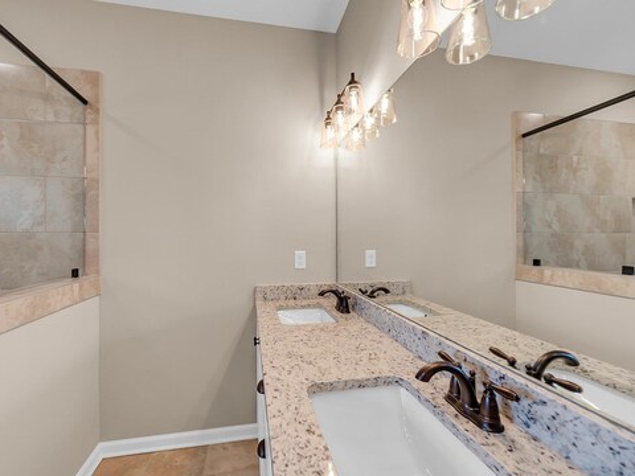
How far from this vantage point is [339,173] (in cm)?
208

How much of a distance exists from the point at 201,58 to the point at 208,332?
5.97 feet

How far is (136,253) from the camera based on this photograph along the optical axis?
1.84m

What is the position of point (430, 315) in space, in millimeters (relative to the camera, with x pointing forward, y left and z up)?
(1106, -408, -284)

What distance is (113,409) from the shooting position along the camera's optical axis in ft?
5.85

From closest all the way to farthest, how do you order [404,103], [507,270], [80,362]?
[507,270]
[404,103]
[80,362]

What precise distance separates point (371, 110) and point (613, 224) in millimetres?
1214

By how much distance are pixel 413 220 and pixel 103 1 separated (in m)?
2.29

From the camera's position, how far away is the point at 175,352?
6.16 ft

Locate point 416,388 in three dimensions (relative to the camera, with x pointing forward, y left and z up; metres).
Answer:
(0.87, -0.28, -0.43)

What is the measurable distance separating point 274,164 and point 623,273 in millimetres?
1809

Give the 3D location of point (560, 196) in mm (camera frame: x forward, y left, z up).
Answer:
(621, -484, 83)

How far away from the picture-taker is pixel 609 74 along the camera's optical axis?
0.52 m

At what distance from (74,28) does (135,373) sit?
218cm

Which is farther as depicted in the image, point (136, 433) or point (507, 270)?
point (136, 433)

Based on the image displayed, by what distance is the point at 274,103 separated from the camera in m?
2.04

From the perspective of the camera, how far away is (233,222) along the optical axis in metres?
1.98

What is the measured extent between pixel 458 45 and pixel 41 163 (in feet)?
7.12

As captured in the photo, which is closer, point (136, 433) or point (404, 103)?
point (404, 103)

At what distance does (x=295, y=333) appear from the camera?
134 cm

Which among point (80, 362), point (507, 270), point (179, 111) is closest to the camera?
point (507, 270)

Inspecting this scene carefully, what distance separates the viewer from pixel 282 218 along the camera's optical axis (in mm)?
2049
